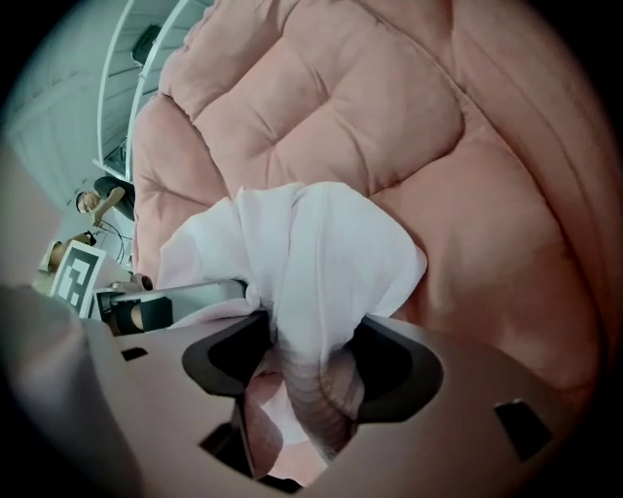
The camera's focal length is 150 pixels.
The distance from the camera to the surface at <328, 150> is 16 centimetres.
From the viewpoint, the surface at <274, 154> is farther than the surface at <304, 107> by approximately 5 centimetres.
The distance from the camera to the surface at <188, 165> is 20 centimetres.
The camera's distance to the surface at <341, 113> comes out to 13 centimetres.
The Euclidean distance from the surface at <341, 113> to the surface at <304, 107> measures 6 centimetres.
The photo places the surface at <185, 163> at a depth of 20 centimetres.
